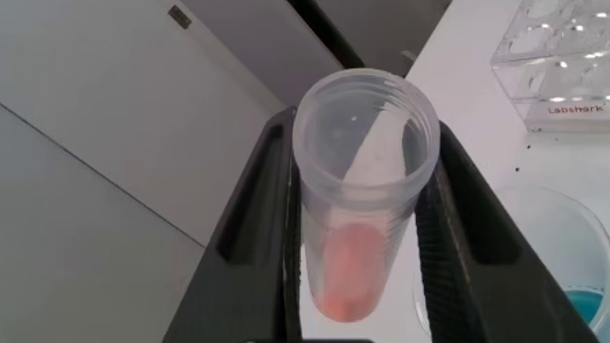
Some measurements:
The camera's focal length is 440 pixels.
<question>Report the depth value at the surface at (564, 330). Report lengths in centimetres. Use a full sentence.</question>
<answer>In this image, the depth of the surface at (564, 330) is roughly 6.8cm.</answer>
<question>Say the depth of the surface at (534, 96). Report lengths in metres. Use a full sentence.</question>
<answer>Seen from the camera, the surface at (534, 96) lies at a depth of 0.306m.</answer>
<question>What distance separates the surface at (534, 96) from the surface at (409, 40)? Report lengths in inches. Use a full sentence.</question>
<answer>The 3D distance between the surface at (534, 96) and the surface at (409, 40) comes to 58.2in.</answer>
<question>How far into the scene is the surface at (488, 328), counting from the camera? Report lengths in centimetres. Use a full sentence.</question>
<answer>The distance from the camera to the surface at (488, 328) is 6.8cm.</answer>
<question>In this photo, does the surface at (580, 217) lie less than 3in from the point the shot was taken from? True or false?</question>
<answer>False</answer>
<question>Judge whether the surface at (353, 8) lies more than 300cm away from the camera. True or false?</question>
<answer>False</answer>
